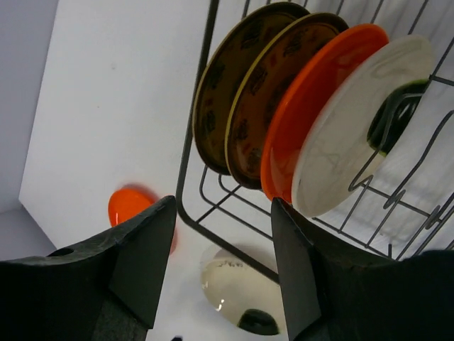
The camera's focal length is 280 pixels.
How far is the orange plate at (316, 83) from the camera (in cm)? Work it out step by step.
Actual span ≈ 12.5 cm
Opposite edges: (263, 187), (363, 24)
Apparent span = √((363 - 263)² + (187 - 24)²) = 191 px
Depth = focal length · actual span / apparent span = 280 · 12.5 / 191 = 18.3 cm
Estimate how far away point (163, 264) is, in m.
0.124
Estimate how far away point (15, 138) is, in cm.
60.1
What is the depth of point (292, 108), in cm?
17.1
